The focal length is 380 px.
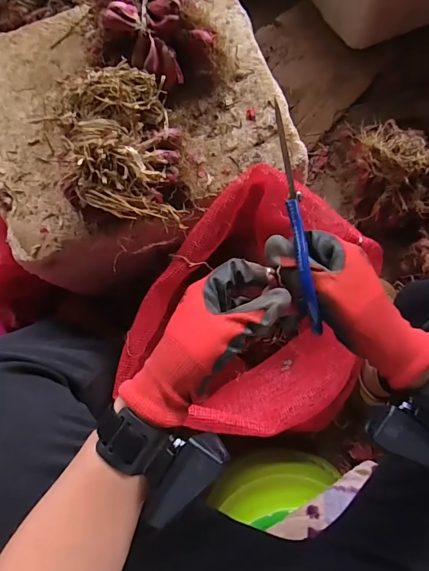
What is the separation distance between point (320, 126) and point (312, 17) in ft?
1.097

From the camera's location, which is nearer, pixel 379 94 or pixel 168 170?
pixel 168 170

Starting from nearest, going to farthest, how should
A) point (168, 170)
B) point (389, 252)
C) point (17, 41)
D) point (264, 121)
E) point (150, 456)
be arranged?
point (150, 456) < point (168, 170) < point (264, 121) < point (17, 41) < point (389, 252)

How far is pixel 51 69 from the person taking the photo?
1.916 ft

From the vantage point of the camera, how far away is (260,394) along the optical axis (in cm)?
56.1

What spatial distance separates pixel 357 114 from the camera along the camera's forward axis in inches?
33.69

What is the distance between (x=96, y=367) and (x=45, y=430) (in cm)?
15.3

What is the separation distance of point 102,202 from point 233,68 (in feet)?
0.982

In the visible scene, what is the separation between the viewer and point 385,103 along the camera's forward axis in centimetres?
87.5

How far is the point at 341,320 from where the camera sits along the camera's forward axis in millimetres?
299

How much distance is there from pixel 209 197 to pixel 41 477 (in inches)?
14.61

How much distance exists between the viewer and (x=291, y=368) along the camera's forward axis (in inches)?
21.93

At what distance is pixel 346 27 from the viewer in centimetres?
85.8

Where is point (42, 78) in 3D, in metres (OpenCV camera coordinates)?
(-0.264, -0.321, 0.578)

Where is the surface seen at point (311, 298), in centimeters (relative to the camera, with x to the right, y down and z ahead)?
(7.8, 1.0, 29.7)

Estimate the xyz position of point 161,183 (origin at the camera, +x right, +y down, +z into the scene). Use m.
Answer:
(-0.067, -0.132, 0.482)

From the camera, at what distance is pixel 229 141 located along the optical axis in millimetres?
536

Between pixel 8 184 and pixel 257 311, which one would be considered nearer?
pixel 257 311

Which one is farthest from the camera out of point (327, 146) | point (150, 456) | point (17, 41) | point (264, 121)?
point (327, 146)

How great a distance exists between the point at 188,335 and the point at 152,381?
0.041m

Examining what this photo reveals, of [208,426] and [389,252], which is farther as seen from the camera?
[389,252]

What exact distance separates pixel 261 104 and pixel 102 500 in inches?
20.37

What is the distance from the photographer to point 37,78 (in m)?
0.575
